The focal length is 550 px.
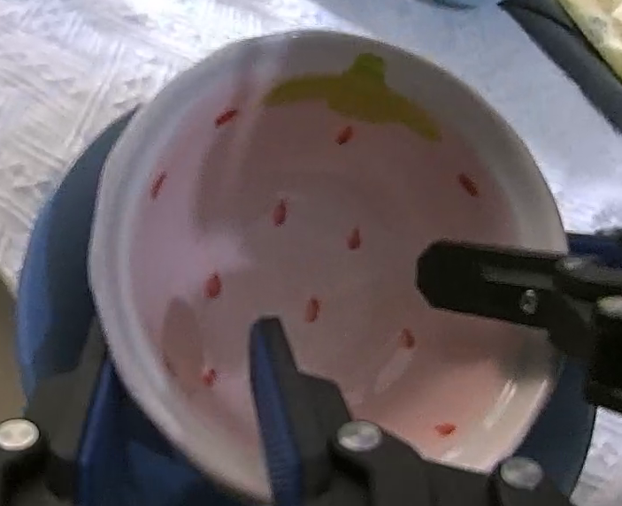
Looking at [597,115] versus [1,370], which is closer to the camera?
[1,370]

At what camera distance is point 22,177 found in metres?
0.215

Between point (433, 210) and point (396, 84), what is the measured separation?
0.038 m

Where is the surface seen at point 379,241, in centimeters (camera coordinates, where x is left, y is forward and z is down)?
(-2.1, 16.5, -0.3)

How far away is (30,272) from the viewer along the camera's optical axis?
0.370 feet

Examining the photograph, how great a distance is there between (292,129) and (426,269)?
2.14 inches

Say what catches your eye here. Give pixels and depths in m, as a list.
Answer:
- pink strawberry-patterned ceramic bowl (327, 266): 0.163 m

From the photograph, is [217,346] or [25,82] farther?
[25,82]

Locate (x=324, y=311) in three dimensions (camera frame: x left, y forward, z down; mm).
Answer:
(-4, 161, 17)

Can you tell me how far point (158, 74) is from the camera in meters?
0.273

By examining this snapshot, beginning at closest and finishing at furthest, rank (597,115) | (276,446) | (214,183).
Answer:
(276,446), (214,183), (597,115)

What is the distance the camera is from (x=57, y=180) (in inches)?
8.69

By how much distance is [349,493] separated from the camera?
78 millimetres

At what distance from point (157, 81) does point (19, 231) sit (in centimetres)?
11.4

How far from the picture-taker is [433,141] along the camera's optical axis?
0.501ft

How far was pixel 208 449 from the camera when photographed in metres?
0.091

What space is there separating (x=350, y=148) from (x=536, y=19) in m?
0.354

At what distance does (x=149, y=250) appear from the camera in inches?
4.78
